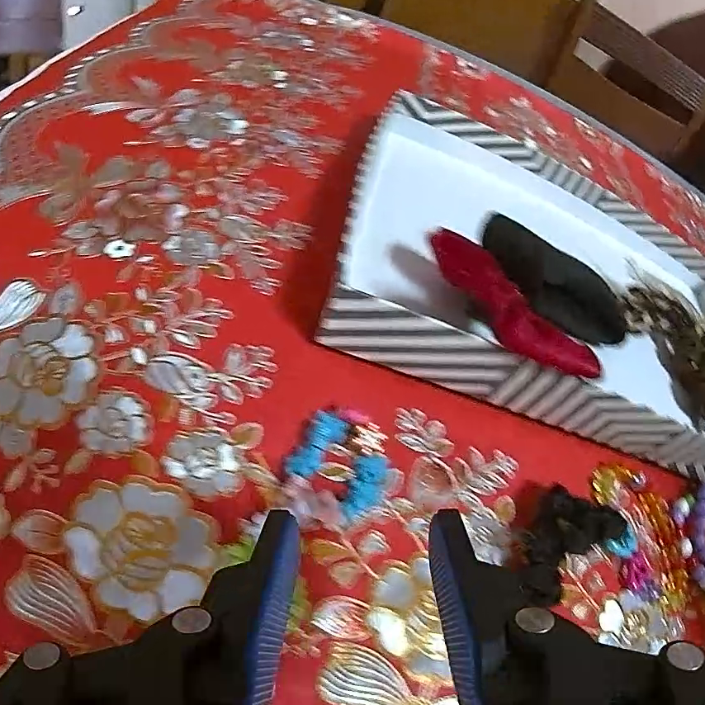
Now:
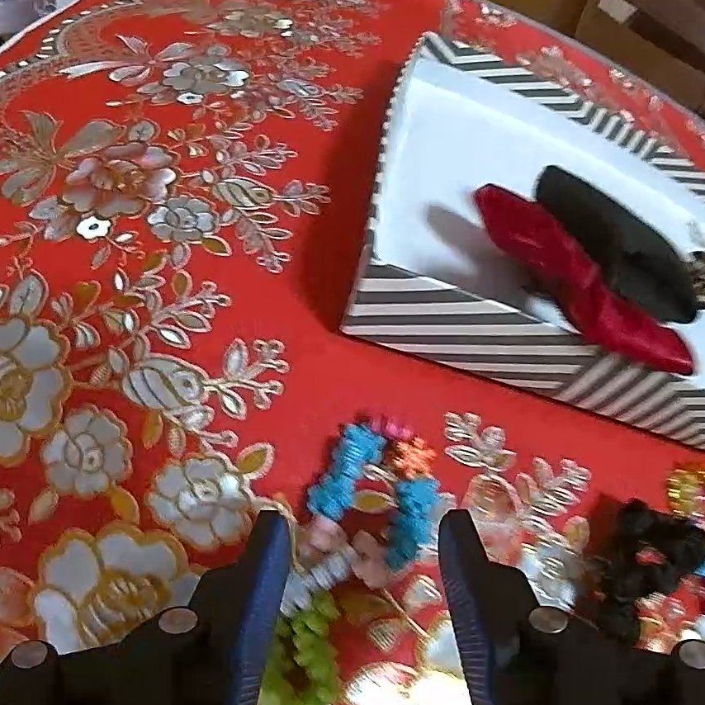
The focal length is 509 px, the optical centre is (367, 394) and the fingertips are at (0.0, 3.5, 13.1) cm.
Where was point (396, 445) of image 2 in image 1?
[356, 428]
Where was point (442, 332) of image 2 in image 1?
[396, 344]
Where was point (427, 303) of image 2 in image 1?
[385, 321]
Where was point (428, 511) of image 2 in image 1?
[380, 481]
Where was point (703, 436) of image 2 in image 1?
[621, 437]
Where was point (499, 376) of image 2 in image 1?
[443, 382]
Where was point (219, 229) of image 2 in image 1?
[222, 257]
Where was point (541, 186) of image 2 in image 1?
[488, 229]
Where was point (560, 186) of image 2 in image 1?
[502, 229]
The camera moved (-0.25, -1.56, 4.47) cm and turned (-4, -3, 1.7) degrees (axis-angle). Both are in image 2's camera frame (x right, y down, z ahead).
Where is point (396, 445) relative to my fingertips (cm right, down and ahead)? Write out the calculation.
In image 1: (356, 428)
Lens distortion: small
With the camera's turn undone = (356, 428) rotated by (4, 3, -1.7) degrees = (383, 392)
Shift in y = 392 - 445 = -53 px
Pixels from centre = 392 - 394 = -2 px
Depth = (focal length × move down - pixels from centre × move ahead) / shift = (509 × (-1.56) - (-2) × 4.47) / (-53) = (-794.04 - (-8.94)) / (-53) = -785.1 / (-53) = 14.8 cm
Right of the camera = (x - centre x) × depth / focal length = (396 - 367) × 14.8 / 509 = 0.8 cm
Down from the camera = (y - centre y) × depth / focal length = (445 - 394) × 14.8 / 509 = 1.5 cm
Offset = (right, down, depth) - fingertips = (0.8, 1.5, 14.8) - (0.0, 3.5, 13.1) = (0.8, -2.0, 1.7) cm
Between the fingers? no
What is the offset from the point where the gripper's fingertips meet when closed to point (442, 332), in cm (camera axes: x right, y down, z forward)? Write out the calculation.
In image 1: (396, 344)
Lens distortion: small
With the camera's turn undone = (396, 344) rotated by (4, 3, -1.7) degrees = (421, 306)
Shift in y = 306 - 332 = -26 px
Pixels from centre = 306 - 394 = -88 px
Depth = (focal length × move down - pixels from centre × move ahead) / shift = (509 × (-1.56) - (-88) × 4.47) / (-26) = (-794.04 - (-393.36)) / (-26) = -400.68 / (-26) = 15.4 cm
Right of the camera = (x - centre x) × depth / focal length = (442 - 367) × 15.4 / 509 = 2.3 cm
Down from the camera = (y - centre y) × depth / focal length = (332 - 394) × 15.4 / 509 = -1.9 cm
Offset = (right, down, depth) - fingertips = (2.3, -1.9, 15.4) - (0.0, 3.5, 13.1) = (2.3, -5.4, 2.3) cm
Between the fingers? no
